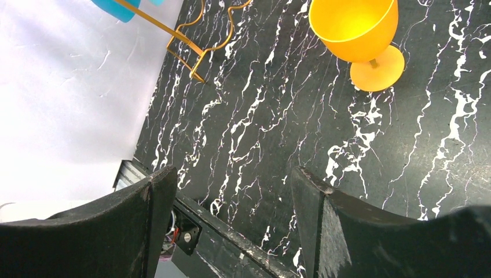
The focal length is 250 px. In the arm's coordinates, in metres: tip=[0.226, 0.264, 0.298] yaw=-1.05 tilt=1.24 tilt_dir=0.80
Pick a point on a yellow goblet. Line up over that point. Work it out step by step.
Yellow goblet: at (353, 24)
Spot straight below the gripper: (359, 193)
Error right in the image ≈ 0.045 m, ignoring height (the point only appears left of the landing spot because of the viewpoint)
Error up in the image ≈ 0.198 m
Image right, in the arm's axes = (cos(yaw), sin(yaw)) = (cos(-1.05), sin(-1.05)) = (0.498, -0.867)
Image up, in the arm's axes = (-sin(yaw), cos(yaw)) = (0.867, 0.498)
Move = error right * image right + error up * image up = 0.045 * (0.498, -0.867) + 0.198 * (0.867, 0.498) = (0.194, 0.060) m
Target = tip + move = (0.226, 0.264) + (0.194, 0.060) = (0.420, 0.324) m
Distance to move = sqrt(0.194^2 + 0.060^2) = 0.203 m
Already lined up (within 0.02 m)? 0.203 >= 0.02, so no
